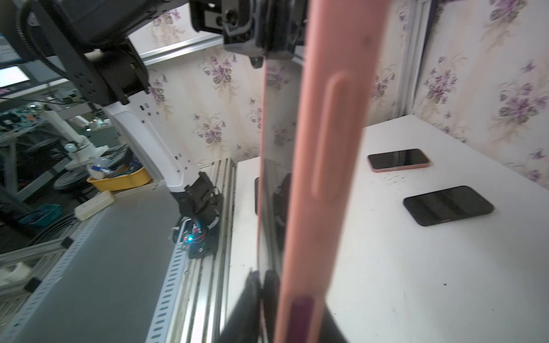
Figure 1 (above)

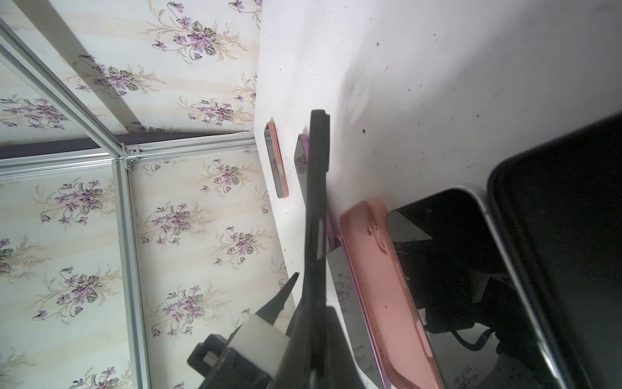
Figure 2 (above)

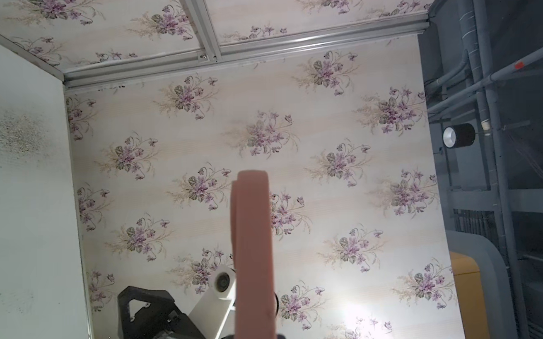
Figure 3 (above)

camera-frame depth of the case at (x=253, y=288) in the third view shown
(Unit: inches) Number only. 3.0
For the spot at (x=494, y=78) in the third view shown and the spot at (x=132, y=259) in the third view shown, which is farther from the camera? spot at (x=494, y=78) in the third view shown
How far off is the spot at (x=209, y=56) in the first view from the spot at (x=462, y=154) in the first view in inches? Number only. 31.3
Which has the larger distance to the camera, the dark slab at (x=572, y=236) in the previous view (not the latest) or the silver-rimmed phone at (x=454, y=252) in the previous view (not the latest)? silver-rimmed phone
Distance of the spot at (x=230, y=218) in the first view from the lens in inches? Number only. 21.5
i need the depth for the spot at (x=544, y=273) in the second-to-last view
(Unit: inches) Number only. 3.2
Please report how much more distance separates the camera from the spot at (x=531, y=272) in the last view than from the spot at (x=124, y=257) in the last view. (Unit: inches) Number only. 55.1
